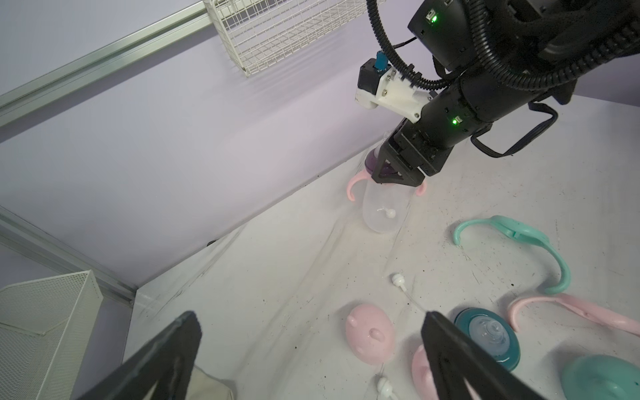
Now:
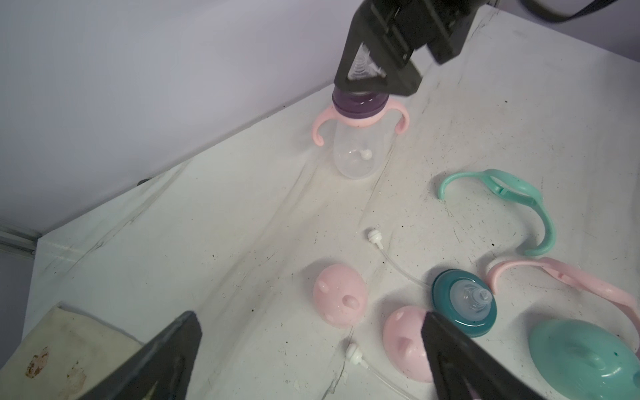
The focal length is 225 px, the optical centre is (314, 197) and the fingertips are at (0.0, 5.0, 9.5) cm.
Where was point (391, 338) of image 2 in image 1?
[416, 370]
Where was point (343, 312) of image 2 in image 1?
[370, 344]
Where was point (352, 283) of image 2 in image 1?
[378, 318]
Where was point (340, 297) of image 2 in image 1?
[367, 330]
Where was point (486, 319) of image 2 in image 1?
[508, 353]
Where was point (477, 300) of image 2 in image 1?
[491, 332]
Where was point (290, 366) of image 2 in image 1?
[329, 398]
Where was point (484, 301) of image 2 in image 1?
[497, 332]
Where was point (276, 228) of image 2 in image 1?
[314, 276]
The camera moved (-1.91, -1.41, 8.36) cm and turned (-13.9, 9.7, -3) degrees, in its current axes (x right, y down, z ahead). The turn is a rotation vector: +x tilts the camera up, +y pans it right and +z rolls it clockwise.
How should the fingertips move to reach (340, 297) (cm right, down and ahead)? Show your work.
Match in image 1: (367, 330)
Lens distortion: small, but non-square pixels can throw off triangulation
Depth by eye ≈ 24.6 cm
Right of the camera ≈ 2.8 cm
Down from the camera ≈ 10.3 cm
From the fingertips = (right, down, depth) − fingertips = (2.8, 10.3, 24.6) − (0.0, 5.0, 9.5) = (2.8, 5.3, 15.1) cm
If I closed now, would that point be between the fingertips? no
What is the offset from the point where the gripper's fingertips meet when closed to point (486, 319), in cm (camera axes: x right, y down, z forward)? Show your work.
Match in image 1: (508, 353)
Lens distortion: small
Without the rotation = (508, 353) rotated by (13.9, -9.7, 3) degrees = (427, 278)
Shift in x = 427 − 486 = -59 px
Pixels from centre = 427 − 314 = 113 px
Depth = (focal length × move right − pixels from centre × move ahead) ÷ shift = (225 × (-1.91) − 113 × 8.36) ÷ (-59) = (-429.75 − 944.68) ÷ (-59) = -1374.43 ÷ (-59) = 23.3 cm
Right of the camera ≈ 17.8 cm
Down from the camera ≈ 11.8 cm
From the fingertips = (right, down, depth) − fingertips = (17.8, 11.8, 23.3) − (0.0, 5.0, 9.5) = (17.8, 6.8, 13.8) cm
If I closed now, would that point be between the fingertips? no
